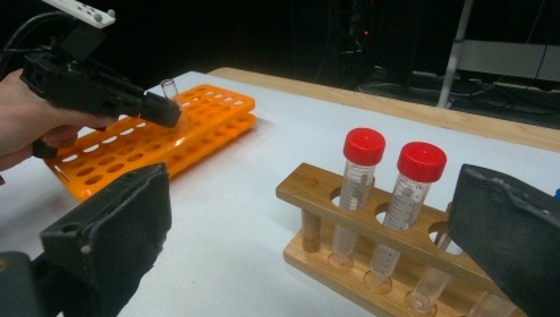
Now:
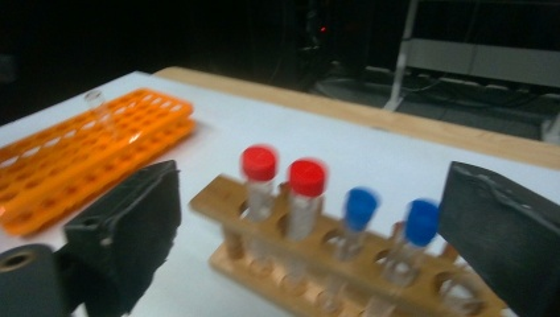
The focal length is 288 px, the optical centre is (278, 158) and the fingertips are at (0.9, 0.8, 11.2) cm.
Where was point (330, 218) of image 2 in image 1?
[436, 209]
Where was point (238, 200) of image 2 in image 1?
[328, 186]
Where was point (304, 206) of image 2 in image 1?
[412, 193]
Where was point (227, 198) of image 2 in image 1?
[316, 185]
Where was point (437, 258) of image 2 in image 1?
out of view
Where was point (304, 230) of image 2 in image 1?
[408, 219]
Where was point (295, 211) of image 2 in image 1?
[398, 199]
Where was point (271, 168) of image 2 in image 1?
[377, 152]
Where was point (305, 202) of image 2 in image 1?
[416, 189]
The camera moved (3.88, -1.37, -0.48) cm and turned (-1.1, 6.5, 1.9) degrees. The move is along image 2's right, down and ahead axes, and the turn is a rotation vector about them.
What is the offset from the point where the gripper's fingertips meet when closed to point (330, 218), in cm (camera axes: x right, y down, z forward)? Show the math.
Match in image 1: (436, 209)
Lens distortion: small
With the camera's turn undone = (436, 209) rotated by (1.1, -6.5, -1.9) degrees = (397, 196)
Shift in x = 397 − 330 = 67 px
Pixels from centre = 397 − 278 = 119 px
Depth = (focal length × move right − pixels from centre × move ahead) ÷ shift = (288 × 3.88 − 119 × (-0.48)) ÷ 67 = (1117.44 − (-57.12)) ÷ 67 = 1174.56 ÷ 67 = 17.5 cm
Right of the camera = (x − centre x) × depth ÷ focal length = (330 − 278) × 17.5 ÷ 288 = 3.2 cm
Down from the camera = (y − centre y) × depth ÷ focal length = (218 − 158) × 17.5 ÷ 288 = 3.6 cm
From the fingertips = (right, down, depth) − fingertips = (3.2, 3.6, 17.5) − (0.9, 0.8, 11.2) = (2.3, 2.8, 6.3) cm
Is that point where the fingertips would close? no
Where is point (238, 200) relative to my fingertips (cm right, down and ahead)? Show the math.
Match in image 1: (328, 186)
Lens distortion: small
With the camera's turn undone = (328, 186) rotated by (1.1, -6.5, -1.9) degrees = (296, 179)
Shift in x = 296 − 238 = 58 px
Pixels from centre = 296 − 278 = 18 px
Depth = (focal length × move right − pixels from centre × move ahead) ÷ shift = (288 × 3.88 − 18 × (-0.48)) ÷ 58 = (1117.44 − (-8.64)) ÷ 58 = 1126.08 ÷ 58 = 19.4 cm
Right of the camera = (x − centre x) × depth ÷ focal length = (238 − 278) × 19.4 ÷ 288 = -2.7 cm
Down from the camera = (y − centre y) × depth ÷ focal length = (200 − 158) × 19.4 ÷ 288 = 2.8 cm
From the fingertips = (right, down, depth) − fingertips = (-2.7, 2.8, 19.4) − (0.9, 0.8, 11.2) = (-3.6, 2.0, 8.2) cm
Is that point where the fingertips would close? no
